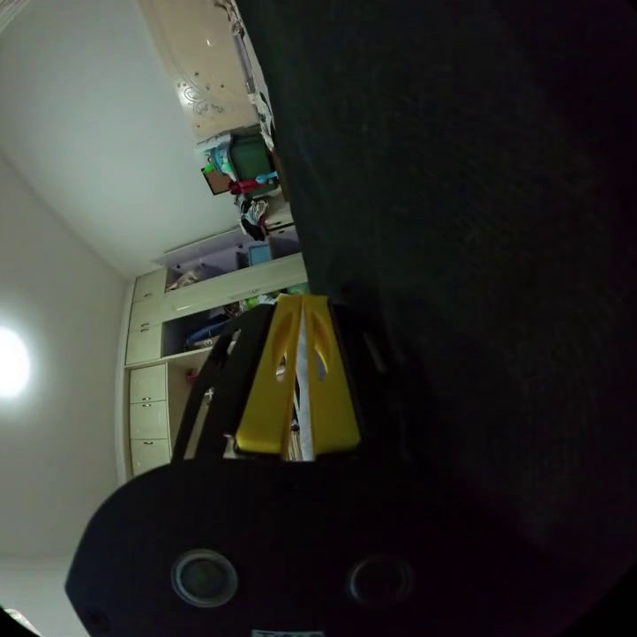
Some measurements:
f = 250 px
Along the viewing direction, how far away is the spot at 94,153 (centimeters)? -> I'd say 141.2 cm.
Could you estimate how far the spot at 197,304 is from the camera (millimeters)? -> The spot at 197,304 sits about 2873 mm away.
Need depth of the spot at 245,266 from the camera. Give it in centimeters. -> The camera is 320.6 cm from the spot at 245,266.
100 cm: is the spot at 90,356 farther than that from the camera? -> Yes
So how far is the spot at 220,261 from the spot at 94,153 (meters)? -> It comes to 2.071 m.
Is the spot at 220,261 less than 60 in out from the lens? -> No
